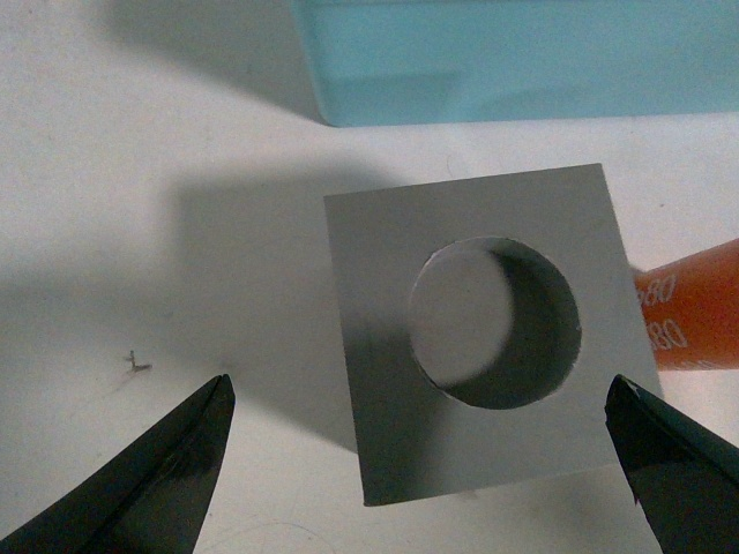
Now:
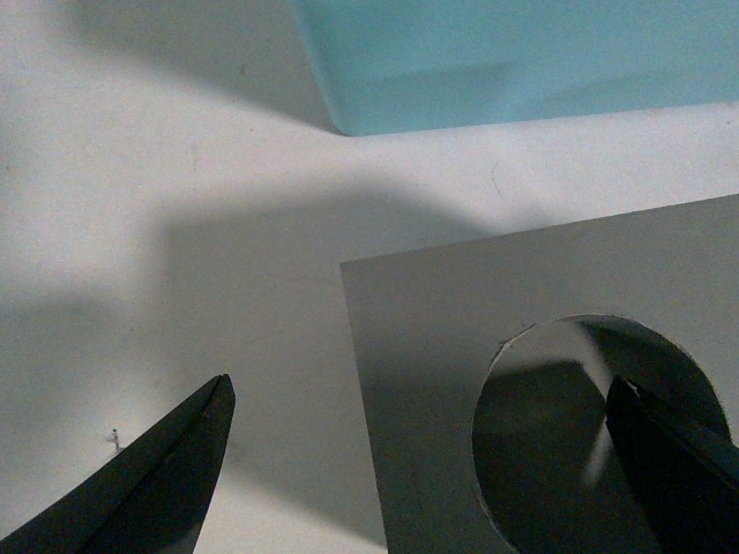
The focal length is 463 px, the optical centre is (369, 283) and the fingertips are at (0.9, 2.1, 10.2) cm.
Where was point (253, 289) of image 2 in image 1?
[252, 243]
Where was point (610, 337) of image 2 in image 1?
[509, 262]
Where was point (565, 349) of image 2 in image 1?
[479, 269]
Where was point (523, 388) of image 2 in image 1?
[450, 294]
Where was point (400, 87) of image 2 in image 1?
[374, 87]
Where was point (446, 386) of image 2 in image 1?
[393, 276]
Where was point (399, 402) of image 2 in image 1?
[361, 284]
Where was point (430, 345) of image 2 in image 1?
[382, 250]
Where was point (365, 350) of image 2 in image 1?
[339, 252]
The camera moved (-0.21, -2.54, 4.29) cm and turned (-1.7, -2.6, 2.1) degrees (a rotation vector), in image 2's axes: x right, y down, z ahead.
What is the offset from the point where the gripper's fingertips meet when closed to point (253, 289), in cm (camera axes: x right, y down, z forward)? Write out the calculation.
Match in image 1: (252, 243)
Lens distortion: small
Without the rotation = (252, 243) rotated by (1.7, 2.6, -2.1) degrees = (272, 234)
Parallax in y = 234 - 289 = -55 px
Pixels from centre = 234 - 283 = -49 px
Depth = (focal length × move down - pixels from centre × move ahead) / parallax = (463 × (-2.54) - (-49) × 4.29) / (-55) = (-1176.02 - (-210.21)) / (-55) = -965.81 / (-55) = 17.6 cm
Right of the camera = (x - centre x) × depth / focal length = (253 - 369) × 17.6 / 463 = -4.4 cm
Down from the camera = (y - centre y) × depth / focal length = (289 - 283) × 17.6 / 463 = 0.2 cm
From the fingertips = (right, down, depth) - fingertips = (-4.4, 0.2, 17.6) - (0.9, 2.1, 10.2) = (-5.3, -1.9, 7.4) cm
Between the fingers? no
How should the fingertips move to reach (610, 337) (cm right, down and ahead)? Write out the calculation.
Match in image 1: (509, 262)
Lens distortion: small
Without the rotation = (509, 262) rotated by (1.7, 2.6, -2.1) degrees = (531, 242)
Parallax in y = 242 - 337 = -95 px
Pixels from centre = 242 - 283 = -41 px
Depth = (focal length × move down - pixels from centre × move ahead) / parallax = (463 × (-2.54) - (-41) × 4.29) / (-95) = (-1176.02 - (-175.89)) / (-95) = -1000.13 / (-95) = 10.5 cm
Right of the camera = (x - centre x) × depth / focal length = (610 - 369) × 10.5 / 463 = 5.5 cm
Down from the camera = (y - centre y) × depth / focal length = (337 - 283) × 10.5 / 463 = 1.2 cm
From the fingertips = (right, down, depth) - fingertips = (5.5, 1.2, 10.5) - (0.9, 2.1, 10.2) = (4.6, -0.9, 0.3) cm
Between the fingers? maybe
